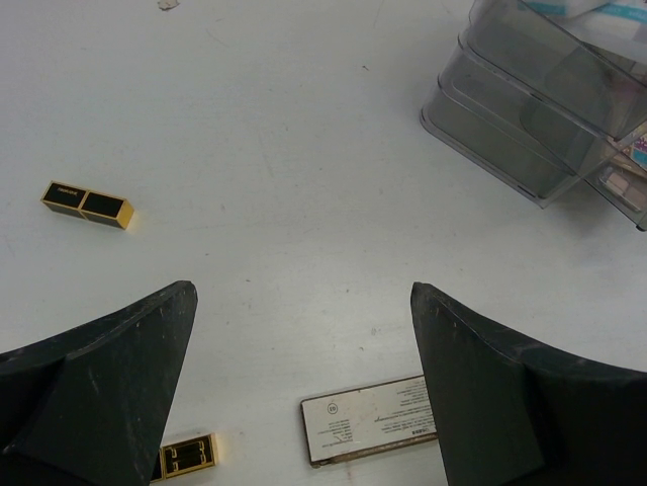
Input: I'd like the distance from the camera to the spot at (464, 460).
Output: 3.8 inches.
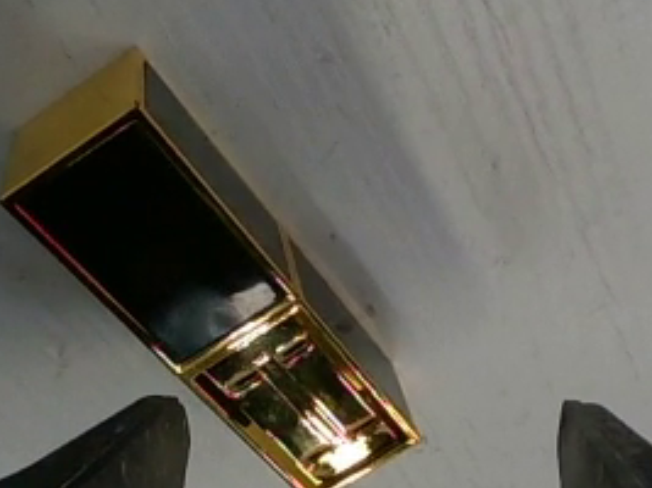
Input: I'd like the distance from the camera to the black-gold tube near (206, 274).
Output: 5.4 inches.
